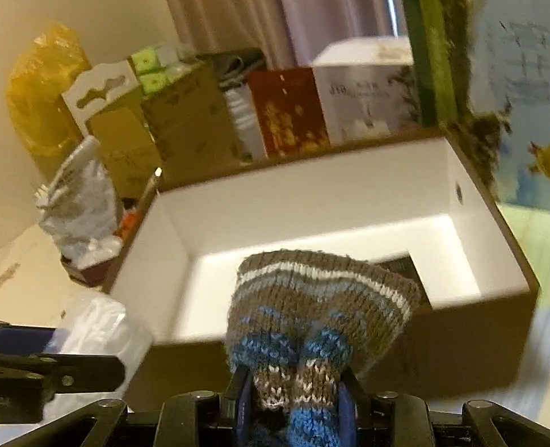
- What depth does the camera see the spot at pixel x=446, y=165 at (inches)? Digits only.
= 17.6
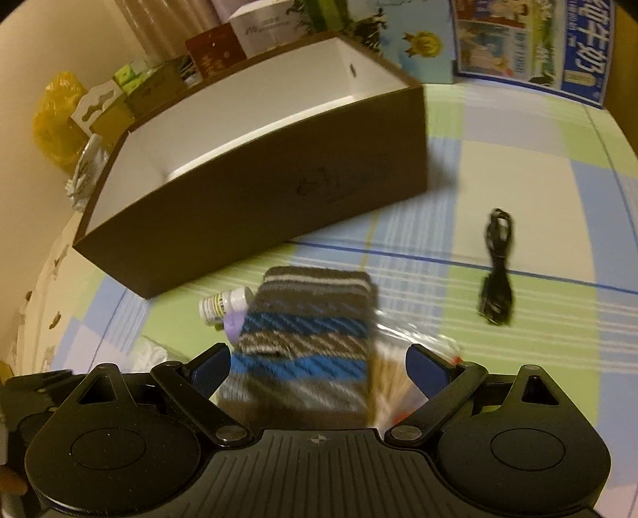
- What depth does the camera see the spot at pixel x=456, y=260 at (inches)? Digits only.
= 9.2
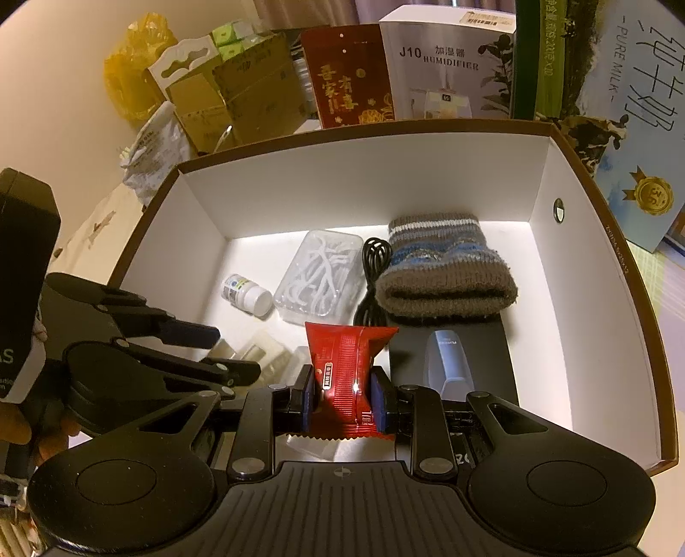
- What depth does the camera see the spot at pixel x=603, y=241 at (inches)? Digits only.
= 5.8
